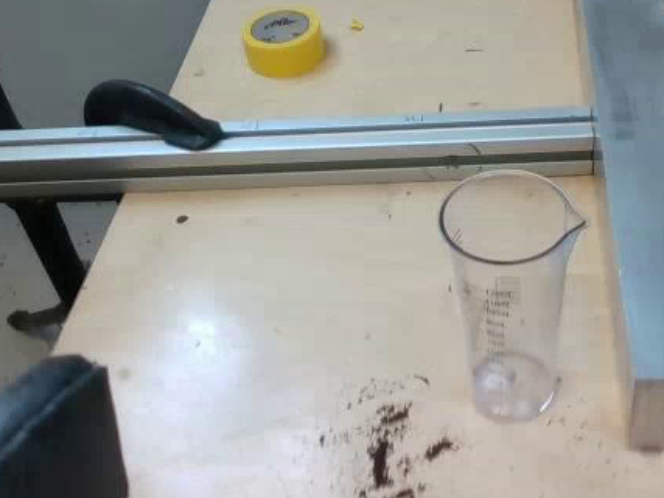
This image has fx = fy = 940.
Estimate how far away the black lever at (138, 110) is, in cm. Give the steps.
Actual size ≈ 8.9 cm
Endpoints: (85, 97), (223, 131)
Size in the image = √((223 - 85)² + (131 - 97)²) = 142 px
Depth = focal length · actual size / size in the image = 940 · 8.9 / 142 = 58.9 cm
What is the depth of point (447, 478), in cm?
40.6
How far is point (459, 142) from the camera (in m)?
0.533
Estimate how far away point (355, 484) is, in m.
0.407
